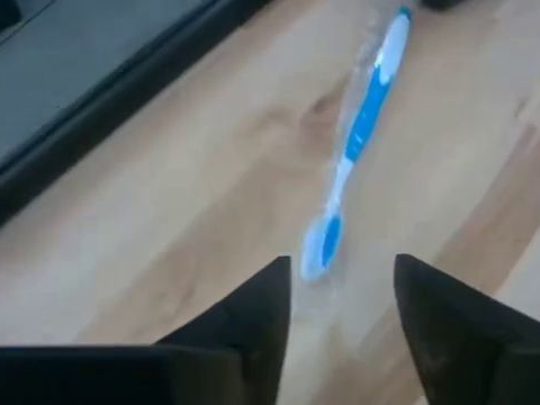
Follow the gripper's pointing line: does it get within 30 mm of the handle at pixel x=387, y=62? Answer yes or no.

No.

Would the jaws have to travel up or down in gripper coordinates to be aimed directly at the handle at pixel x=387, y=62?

Up.

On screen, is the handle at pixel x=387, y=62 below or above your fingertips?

Above.

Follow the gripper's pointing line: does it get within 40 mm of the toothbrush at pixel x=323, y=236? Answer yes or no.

Yes.

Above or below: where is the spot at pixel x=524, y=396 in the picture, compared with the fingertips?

Below.

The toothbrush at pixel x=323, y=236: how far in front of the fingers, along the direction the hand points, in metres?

0.057 m.

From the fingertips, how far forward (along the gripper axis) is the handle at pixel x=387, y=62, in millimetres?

132 mm.

